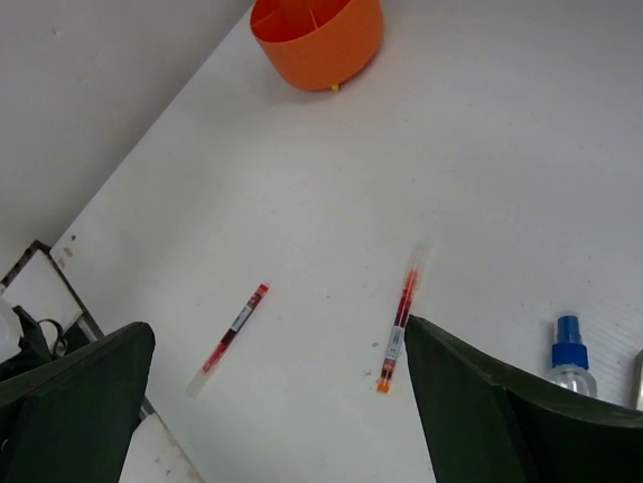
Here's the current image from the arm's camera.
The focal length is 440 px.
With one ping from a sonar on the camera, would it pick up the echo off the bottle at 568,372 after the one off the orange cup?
no
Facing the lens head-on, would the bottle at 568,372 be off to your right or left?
left
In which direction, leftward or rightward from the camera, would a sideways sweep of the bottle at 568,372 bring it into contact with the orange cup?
leftward
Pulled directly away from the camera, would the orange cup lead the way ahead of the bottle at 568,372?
yes
